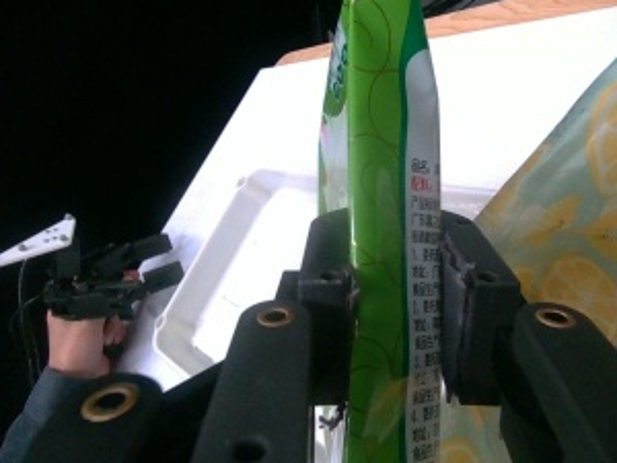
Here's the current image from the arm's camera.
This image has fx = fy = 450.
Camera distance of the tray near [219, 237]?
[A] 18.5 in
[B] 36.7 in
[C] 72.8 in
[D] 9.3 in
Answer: A
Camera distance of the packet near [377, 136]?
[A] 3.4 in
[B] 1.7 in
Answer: A
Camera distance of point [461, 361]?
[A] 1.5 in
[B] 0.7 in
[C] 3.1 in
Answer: C
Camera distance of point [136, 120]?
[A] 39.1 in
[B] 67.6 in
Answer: A
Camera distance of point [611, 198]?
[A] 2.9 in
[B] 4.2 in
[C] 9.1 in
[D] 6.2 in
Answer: D
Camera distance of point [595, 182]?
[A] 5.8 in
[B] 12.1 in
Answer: A
